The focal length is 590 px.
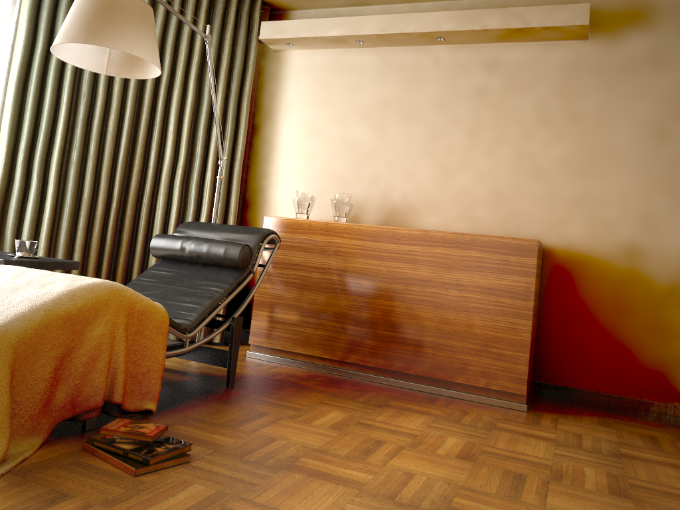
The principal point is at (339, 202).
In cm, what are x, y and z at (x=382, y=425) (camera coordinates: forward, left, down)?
(249, -18, 95)

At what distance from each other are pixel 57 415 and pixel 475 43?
3152 mm

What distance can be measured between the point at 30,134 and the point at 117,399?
2.22 metres

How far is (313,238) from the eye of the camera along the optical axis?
3610 mm

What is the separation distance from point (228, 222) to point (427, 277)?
1519mm

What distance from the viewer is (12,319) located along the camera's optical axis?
69.2 inches

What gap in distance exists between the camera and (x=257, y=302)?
370 cm

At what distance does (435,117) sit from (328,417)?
6.95 ft

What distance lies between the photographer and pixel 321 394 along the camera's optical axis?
2932 mm

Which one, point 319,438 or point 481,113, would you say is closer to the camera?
point 319,438

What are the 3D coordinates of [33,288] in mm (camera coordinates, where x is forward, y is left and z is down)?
(1976, 1032, 291)

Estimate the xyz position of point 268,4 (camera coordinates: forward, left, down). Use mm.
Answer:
(4324, 526, -1459)

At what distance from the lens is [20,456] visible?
1.70m

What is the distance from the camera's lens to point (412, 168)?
389cm

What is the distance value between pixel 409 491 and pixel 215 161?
276 centimetres

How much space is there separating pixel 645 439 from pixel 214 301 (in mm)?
2126

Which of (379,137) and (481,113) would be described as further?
(379,137)

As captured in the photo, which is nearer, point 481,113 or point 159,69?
point 159,69

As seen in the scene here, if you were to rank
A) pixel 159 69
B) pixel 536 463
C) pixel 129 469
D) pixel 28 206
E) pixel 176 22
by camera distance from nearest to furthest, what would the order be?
pixel 129 469 → pixel 536 463 → pixel 159 69 → pixel 28 206 → pixel 176 22

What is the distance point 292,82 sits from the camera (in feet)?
14.2

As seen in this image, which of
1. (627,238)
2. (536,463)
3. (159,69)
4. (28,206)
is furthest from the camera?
(28,206)

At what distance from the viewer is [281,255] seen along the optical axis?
12.1ft

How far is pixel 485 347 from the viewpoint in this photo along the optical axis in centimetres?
315
